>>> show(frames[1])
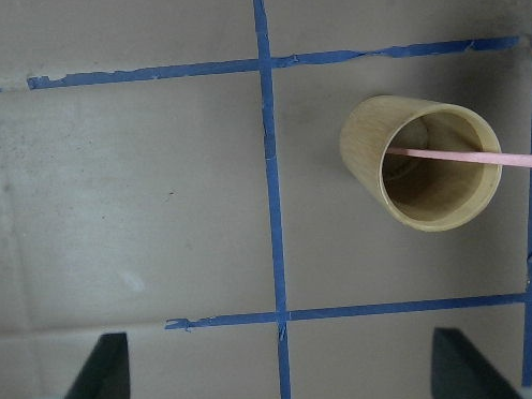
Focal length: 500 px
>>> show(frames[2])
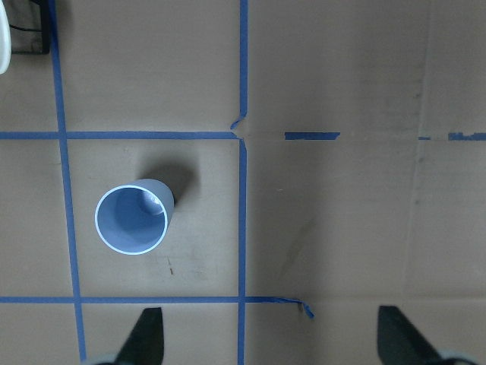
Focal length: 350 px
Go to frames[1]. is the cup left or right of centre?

Right

